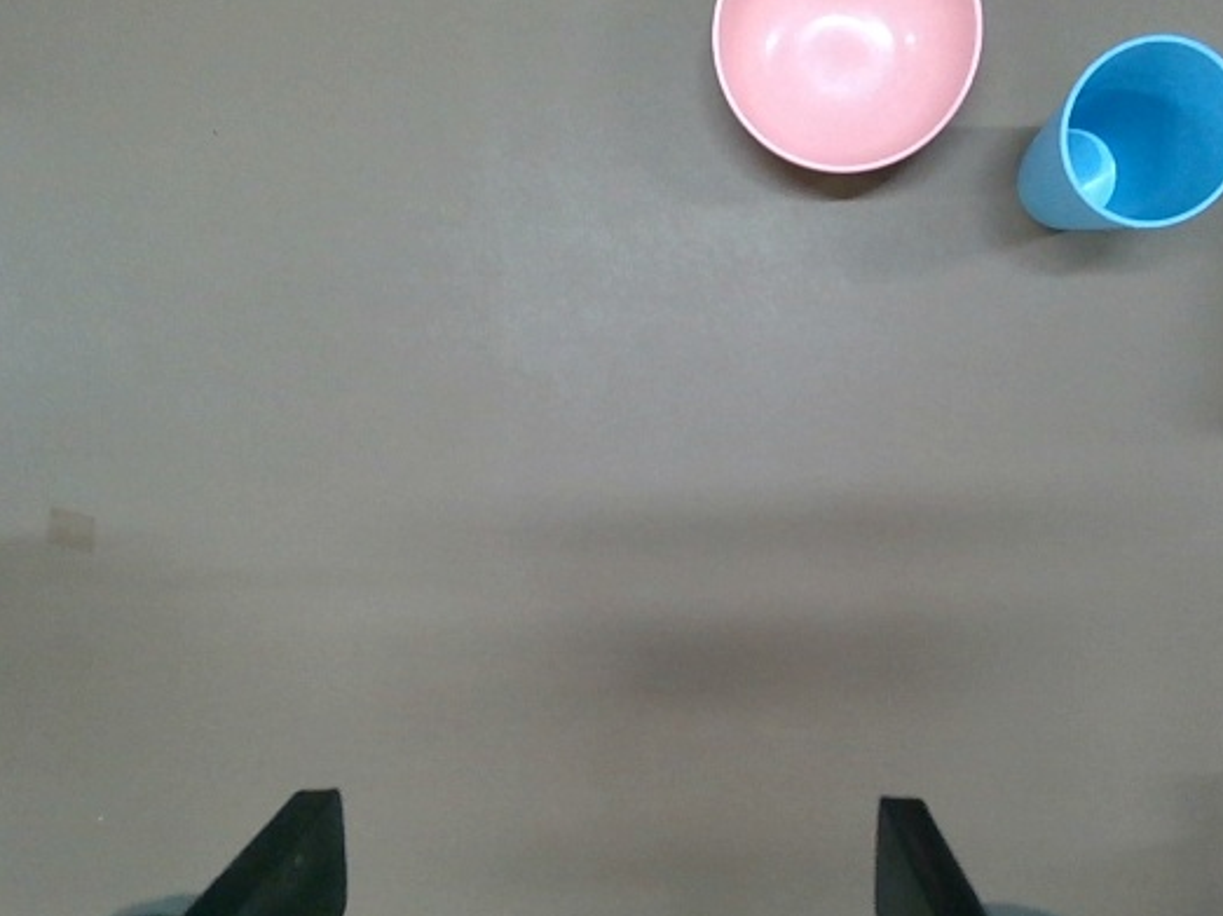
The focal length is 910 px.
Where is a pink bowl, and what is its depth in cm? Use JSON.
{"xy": [846, 19], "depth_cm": 49.1}
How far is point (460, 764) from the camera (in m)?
0.58
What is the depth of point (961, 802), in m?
0.56
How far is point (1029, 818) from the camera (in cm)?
56.2
